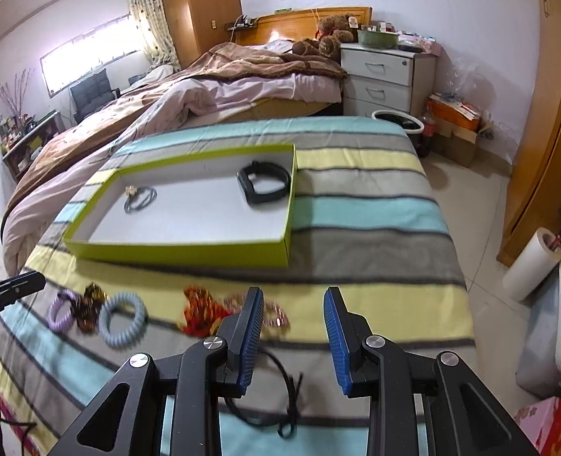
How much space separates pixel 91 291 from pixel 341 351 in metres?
0.242

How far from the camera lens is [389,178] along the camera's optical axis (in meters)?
0.263

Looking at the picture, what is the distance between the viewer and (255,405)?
12.7cm

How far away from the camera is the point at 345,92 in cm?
116.8

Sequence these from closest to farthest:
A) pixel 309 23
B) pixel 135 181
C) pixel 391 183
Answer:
pixel 391 183
pixel 135 181
pixel 309 23

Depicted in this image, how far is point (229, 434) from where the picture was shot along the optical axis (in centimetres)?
11.3

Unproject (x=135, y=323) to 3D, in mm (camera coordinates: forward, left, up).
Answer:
(170, 121, -78)

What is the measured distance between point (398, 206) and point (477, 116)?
1.302m

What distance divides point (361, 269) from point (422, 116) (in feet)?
4.276

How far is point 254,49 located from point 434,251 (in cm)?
197.7

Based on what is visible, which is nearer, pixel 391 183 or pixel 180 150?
pixel 391 183

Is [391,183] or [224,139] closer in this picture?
[391,183]

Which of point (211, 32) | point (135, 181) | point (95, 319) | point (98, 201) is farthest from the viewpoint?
point (211, 32)

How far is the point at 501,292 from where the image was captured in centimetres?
60.1

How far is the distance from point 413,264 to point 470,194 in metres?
1.148

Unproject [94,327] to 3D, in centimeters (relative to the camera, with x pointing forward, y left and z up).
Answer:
(17.3, 17.7, -9.2)

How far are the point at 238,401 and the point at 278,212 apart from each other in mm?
173

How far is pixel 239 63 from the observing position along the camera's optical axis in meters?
1.088

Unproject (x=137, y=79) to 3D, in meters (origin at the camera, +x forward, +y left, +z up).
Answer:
(2.158, 1.682, 1.719)

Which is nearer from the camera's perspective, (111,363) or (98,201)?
(111,363)

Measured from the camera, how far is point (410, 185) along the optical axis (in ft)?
0.814

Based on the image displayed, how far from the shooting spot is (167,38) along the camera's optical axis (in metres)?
1.979

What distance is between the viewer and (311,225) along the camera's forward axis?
0.227 metres
